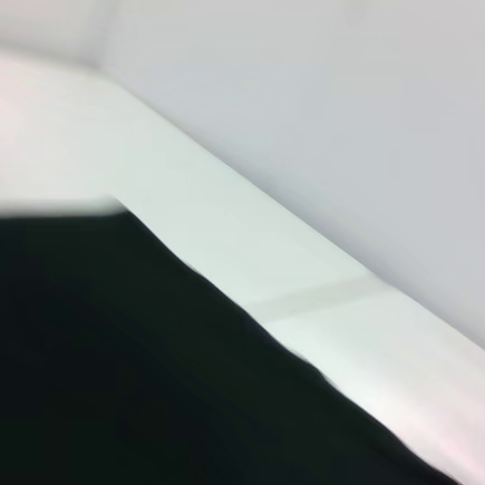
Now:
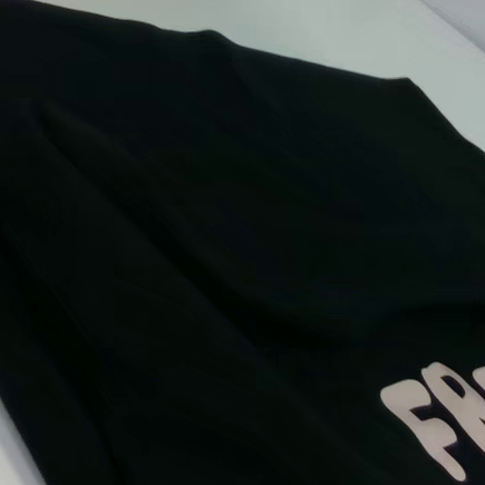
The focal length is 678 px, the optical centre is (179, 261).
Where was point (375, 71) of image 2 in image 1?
[93, 198]
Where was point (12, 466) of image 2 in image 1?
out of view
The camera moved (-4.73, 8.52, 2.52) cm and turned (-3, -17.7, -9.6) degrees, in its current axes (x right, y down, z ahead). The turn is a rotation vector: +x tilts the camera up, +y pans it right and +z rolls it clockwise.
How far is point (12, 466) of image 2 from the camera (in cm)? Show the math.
In image 1: out of view, so can't triangulate
Depth by eye ≈ 20.1 cm
